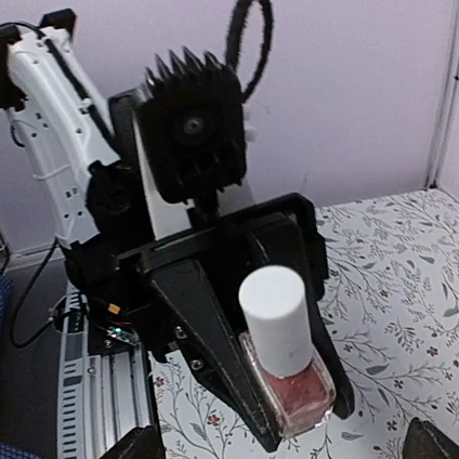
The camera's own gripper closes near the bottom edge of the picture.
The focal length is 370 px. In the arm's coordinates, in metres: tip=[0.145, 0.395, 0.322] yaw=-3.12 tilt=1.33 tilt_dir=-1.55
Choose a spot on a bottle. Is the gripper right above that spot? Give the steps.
Bottle: at (294, 391)
Going straight down, the gripper lands: below the image
Offset right in the image ≈ 0.004 m
Offset up in the image ≈ 0.018 m
Image right, in the arm's axes = (cos(yaw), sin(yaw)) = (cos(-3.12), sin(-3.12)) = (-1.000, -0.022)
Image up, in the arm's axes = (-sin(yaw), cos(yaw)) = (0.022, -1.000)
Move = offset right × image right + offset up × image up = 0.004 × (-1.000, -0.022) + 0.018 × (0.022, -1.000) = (-0.004, -0.018) m
New position = tip + move = (0.145, 0.395) + (-0.004, -0.018) = (0.141, 0.377) m
Length of the move = √((-0.004)² + (-0.018)²) = 0.018 m
Lined up (within 0.02 m)? 0.018 < 0.02, so yes
